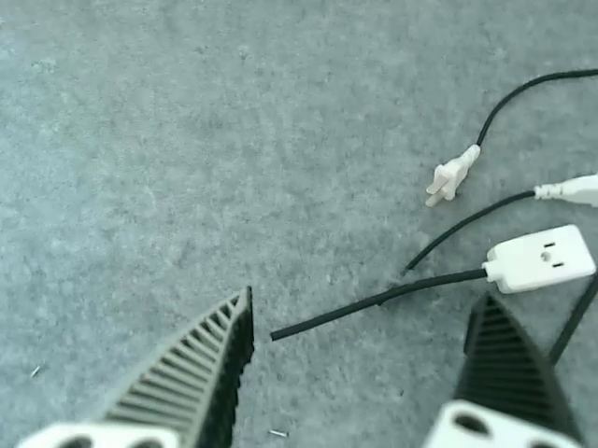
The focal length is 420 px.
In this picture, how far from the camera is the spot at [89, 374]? Maybe 0.26 meters.
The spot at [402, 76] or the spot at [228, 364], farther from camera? Looks like the spot at [402, 76].
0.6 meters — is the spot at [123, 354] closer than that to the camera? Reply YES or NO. YES
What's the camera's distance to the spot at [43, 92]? The spot at [43, 92] sits about 0.34 meters away.
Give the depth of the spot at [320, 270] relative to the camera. Close to 0.27 meters.
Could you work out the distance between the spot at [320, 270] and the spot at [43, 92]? Looks like 0.27 meters.
